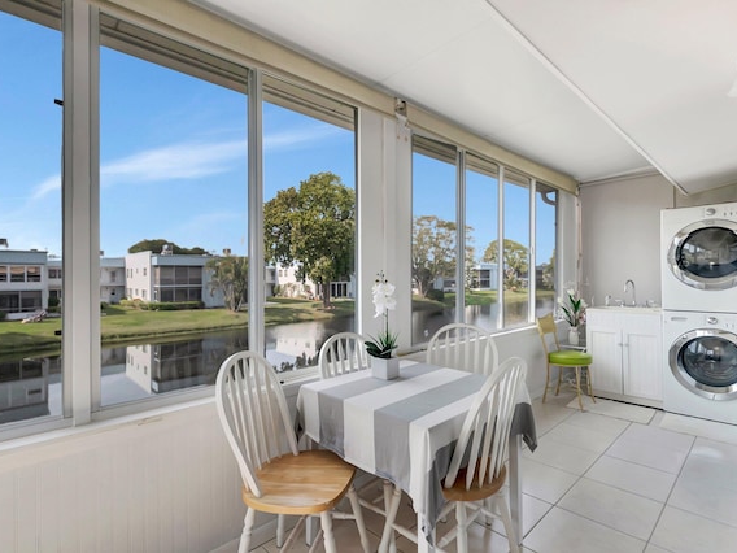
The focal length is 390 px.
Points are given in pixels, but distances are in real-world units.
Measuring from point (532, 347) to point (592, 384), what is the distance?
0.70m

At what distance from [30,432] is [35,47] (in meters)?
1.48

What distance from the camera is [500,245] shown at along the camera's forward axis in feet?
12.4

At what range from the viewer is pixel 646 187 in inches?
166

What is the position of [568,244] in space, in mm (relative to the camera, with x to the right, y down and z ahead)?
(2432, -386, 4622)

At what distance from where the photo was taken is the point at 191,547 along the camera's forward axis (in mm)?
1723

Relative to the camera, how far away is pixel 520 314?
4.12 metres

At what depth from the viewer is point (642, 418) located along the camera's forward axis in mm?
3331

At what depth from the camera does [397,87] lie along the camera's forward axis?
2.52 meters

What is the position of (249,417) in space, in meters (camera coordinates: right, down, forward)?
(-0.50, 0.60, 1.65)

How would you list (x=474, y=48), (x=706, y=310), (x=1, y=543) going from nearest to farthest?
(x=1, y=543)
(x=474, y=48)
(x=706, y=310)

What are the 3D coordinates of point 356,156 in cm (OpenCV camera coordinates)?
(-8, -80, 256)

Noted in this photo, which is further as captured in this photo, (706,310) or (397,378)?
(706,310)

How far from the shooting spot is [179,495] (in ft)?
5.55

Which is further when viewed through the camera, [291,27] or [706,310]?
[706,310]

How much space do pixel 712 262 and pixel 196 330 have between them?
3814mm

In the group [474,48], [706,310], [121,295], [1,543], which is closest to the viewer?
[1,543]

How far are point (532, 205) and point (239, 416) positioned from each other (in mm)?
3693

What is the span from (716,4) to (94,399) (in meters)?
2.63

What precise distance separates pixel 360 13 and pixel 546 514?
273cm

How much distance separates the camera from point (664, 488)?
7.49 ft

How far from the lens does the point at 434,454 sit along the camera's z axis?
1347mm

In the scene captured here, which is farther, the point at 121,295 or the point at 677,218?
the point at 677,218
